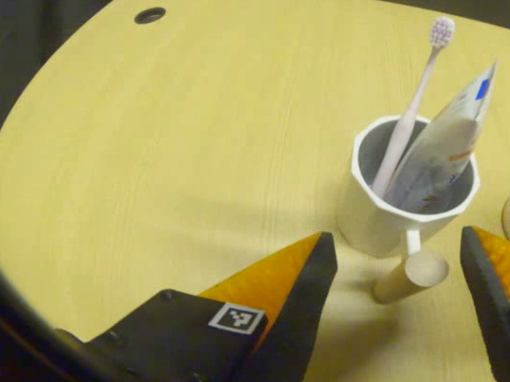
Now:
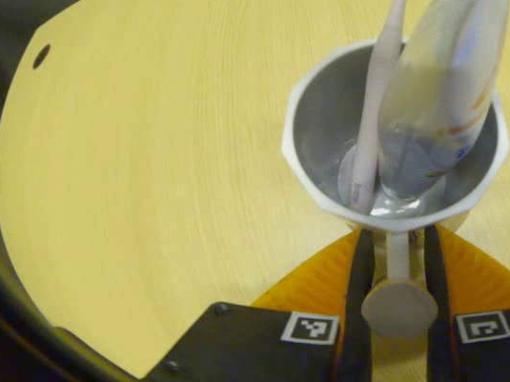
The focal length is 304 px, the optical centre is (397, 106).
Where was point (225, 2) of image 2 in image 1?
[406, 65]
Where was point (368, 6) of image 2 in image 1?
out of view
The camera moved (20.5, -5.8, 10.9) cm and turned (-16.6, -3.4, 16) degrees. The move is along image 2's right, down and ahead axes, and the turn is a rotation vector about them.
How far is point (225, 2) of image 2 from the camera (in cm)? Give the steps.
Match in image 1: (406, 65)
Lens distortion: too large to triangulate
Depth by eye ≈ 30.0 cm
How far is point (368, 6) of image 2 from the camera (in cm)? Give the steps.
Match in image 1: out of view, so can't triangulate
Depth by eye ≈ 30.2 cm
